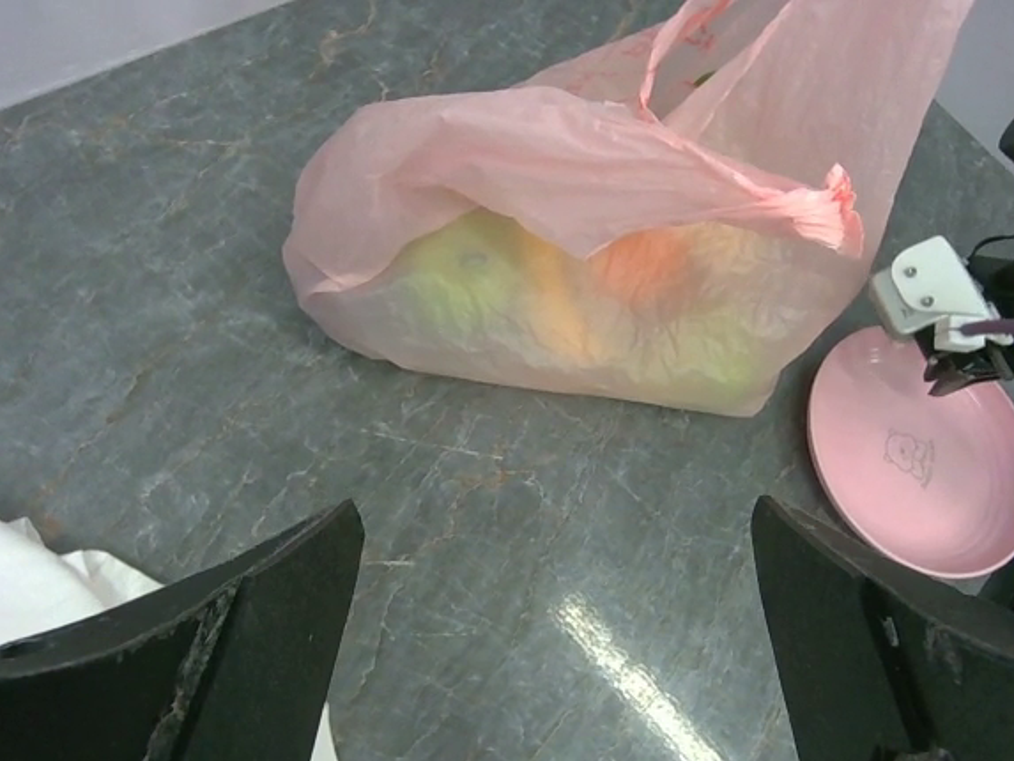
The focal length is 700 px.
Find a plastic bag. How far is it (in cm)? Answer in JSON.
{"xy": [636, 225], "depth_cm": 28.9}
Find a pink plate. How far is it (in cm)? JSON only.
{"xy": [931, 476], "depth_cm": 53.0}
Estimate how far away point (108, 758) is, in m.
0.067
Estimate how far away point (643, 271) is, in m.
0.450
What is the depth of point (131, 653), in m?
0.071
